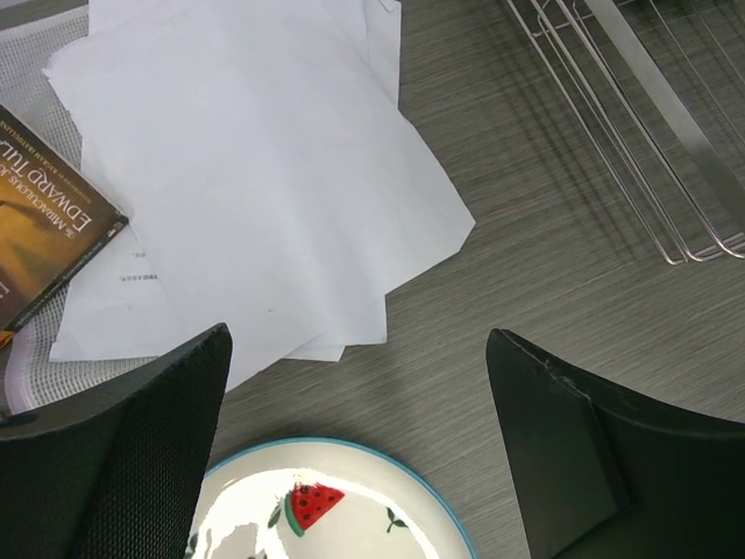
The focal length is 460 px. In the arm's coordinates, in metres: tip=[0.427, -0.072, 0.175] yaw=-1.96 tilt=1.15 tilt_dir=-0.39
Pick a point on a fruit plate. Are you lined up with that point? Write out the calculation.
Fruit plate: at (314, 497)
Spot straight below the gripper: (365, 373)
Error right in the image ≈ -0.030 m
Error up in the image ≈ -0.074 m
Image right, in the arm's axes = (cos(yaw), sin(yaw)) = (cos(-1.96), sin(-1.96)) = (-0.379, -0.925)
Image up, in the arm's axes = (-sin(yaw), cos(yaw)) = (0.925, -0.379)
Move = error right × image right + error up × image up = -0.030 × (-0.379, -0.925) + (-0.074) × (0.925, -0.379) = (-0.057, 0.056) m
Goal = tip + move = (0.427, -0.072) + (-0.057, 0.056) = (0.370, -0.016) m
Length of the move = √((-0.057)² + 0.056²) = 0.080 m
Lined up (within 0.02 m)? 0.080 ≥ 0.02, so no
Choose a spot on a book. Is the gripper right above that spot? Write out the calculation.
Book: at (58, 221)
Spot straight below the gripper: (365, 373)
Error right in the image ≈ -0.201 m
Error up in the image ≈ 0.096 m
Image right, in the arm's axes = (cos(yaw), sin(yaw)) = (cos(-1.96), sin(-1.96)) = (-0.379, -0.925)
Image up, in the arm's axes = (-sin(yaw), cos(yaw)) = (0.925, -0.379)
Move = error right × image right + error up × image up = -0.201 × (-0.379, -0.925) + 0.096 × (0.925, -0.379) = (0.165, 0.150) m
Goal = tip + move = (0.427, -0.072) + (0.165, 0.150) = (0.592, 0.078) m
Length of the move = √(0.165² + 0.150²) = 0.223 m
Lined up (within 0.02 m)? 0.223 ≥ 0.02, so no
